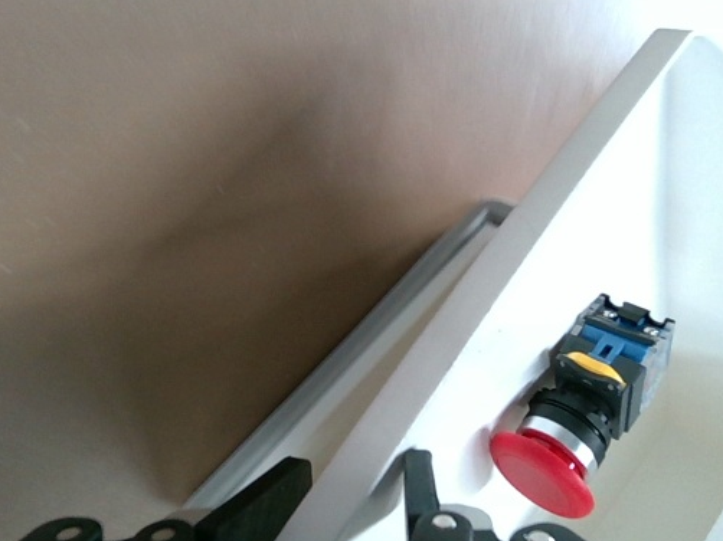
Measured across, the red cap located at <542, 469> comes to 0.038m.
The distance between the lens and the red cap located at <542, 469> is 0.189m.
